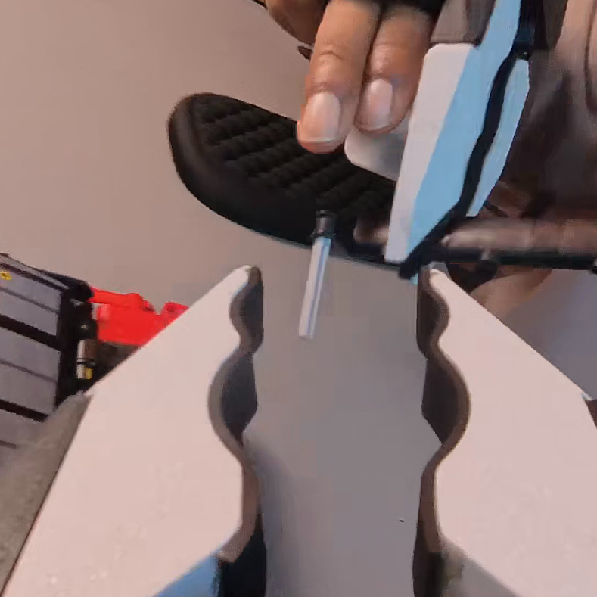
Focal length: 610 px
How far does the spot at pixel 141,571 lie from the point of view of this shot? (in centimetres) approximately 6.8 cm
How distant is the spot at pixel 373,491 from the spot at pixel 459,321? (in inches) approximately 6.8 in
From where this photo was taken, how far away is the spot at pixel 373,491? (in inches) approximately 10.3 in
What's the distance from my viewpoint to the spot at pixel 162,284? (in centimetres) approximately 29.6 cm
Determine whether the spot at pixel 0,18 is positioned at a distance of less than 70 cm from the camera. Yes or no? yes
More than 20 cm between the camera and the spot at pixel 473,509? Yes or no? no
